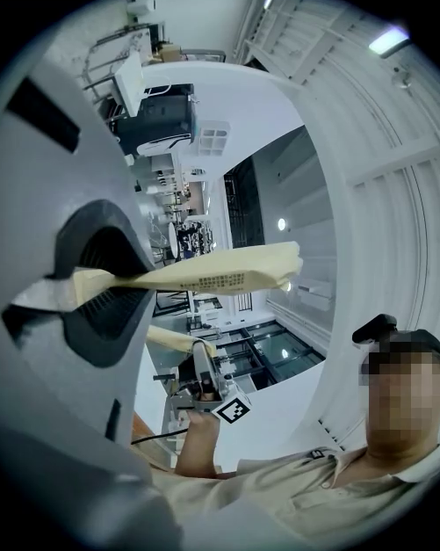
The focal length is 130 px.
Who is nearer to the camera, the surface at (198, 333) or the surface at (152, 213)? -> The surface at (152, 213)
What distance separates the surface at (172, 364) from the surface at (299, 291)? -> 5.61 meters
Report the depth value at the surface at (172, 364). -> 2.78 meters
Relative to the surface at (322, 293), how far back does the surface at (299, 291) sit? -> 1.23 meters
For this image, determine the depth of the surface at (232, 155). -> 3.16 meters
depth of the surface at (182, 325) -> 5.13 meters
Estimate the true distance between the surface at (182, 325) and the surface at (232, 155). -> 6.23 meters
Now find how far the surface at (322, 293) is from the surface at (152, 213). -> 6.07 meters
